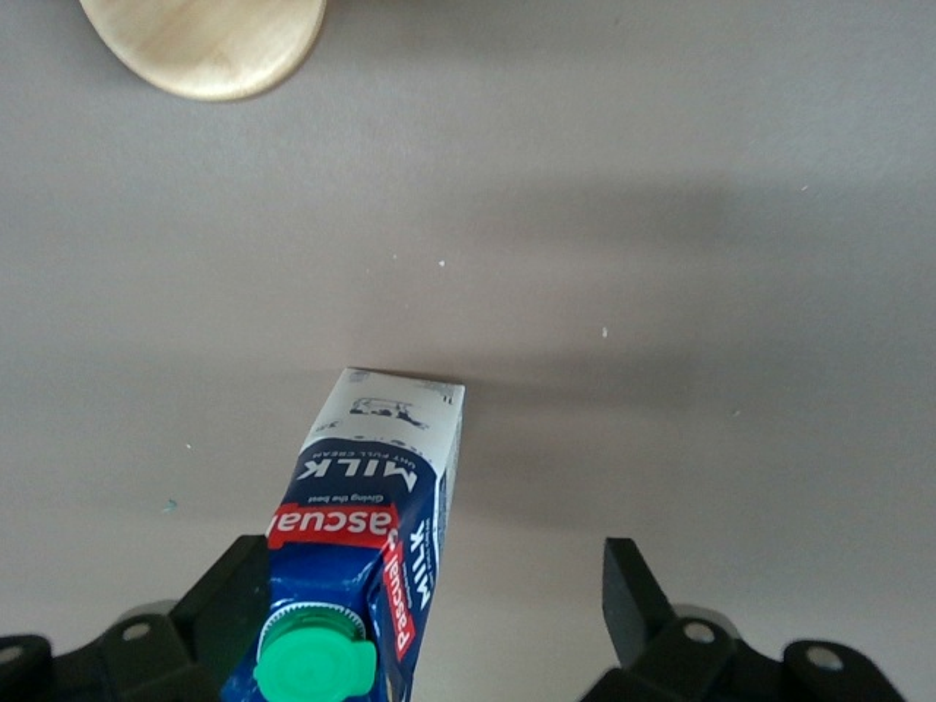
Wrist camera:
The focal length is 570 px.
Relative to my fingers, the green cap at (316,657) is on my left.
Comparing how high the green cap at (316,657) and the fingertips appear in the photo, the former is lower.
